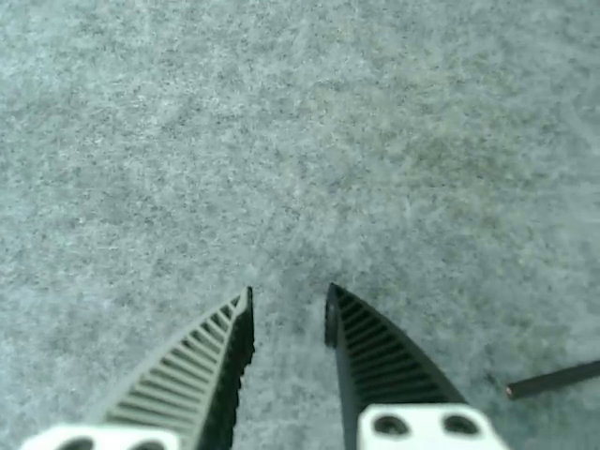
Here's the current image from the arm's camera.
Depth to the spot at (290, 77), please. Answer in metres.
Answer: About 0.18 metres.
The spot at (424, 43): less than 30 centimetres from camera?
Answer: Yes.
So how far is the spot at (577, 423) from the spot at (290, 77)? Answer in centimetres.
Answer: About 18 centimetres.
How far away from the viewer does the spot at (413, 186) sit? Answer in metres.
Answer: About 0.17 metres.
